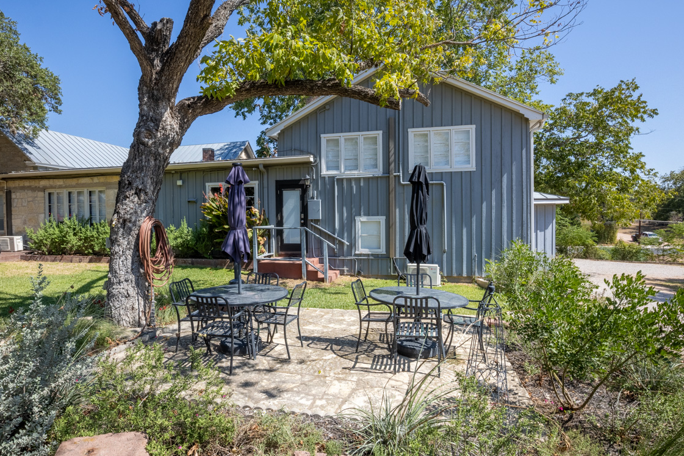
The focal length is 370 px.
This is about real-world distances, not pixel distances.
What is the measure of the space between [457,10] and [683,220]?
28.7 metres

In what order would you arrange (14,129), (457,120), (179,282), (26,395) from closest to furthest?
1. (26,395)
2. (179,282)
3. (457,120)
4. (14,129)

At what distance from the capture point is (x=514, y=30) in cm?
892

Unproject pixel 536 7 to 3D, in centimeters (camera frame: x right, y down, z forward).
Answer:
(464, -526, 872)

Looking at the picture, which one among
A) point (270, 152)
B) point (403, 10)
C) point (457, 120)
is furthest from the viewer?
point (270, 152)

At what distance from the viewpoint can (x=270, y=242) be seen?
38.7ft

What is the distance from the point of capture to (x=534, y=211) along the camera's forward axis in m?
10.9

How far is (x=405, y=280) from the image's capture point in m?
6.90

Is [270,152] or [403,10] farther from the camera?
[270,152]

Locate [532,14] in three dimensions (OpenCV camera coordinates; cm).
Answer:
(459, -512, 877)

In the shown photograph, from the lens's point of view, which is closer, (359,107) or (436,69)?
(436,69)

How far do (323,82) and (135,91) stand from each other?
3124 millimetres

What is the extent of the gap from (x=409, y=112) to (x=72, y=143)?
54.2 feet

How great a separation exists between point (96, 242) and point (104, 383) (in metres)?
11.9

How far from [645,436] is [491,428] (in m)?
1.30

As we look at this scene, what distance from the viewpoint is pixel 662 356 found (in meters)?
2.62

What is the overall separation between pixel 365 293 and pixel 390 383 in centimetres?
152

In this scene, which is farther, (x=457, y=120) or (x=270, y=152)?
(x=270, y=152)

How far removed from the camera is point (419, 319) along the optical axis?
416 centimetres

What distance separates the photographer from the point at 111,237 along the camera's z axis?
556 cm

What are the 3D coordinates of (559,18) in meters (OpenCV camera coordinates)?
(5.15, -4.97, 8.65)

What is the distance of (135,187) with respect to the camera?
18.3ft

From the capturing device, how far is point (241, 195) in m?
5.17
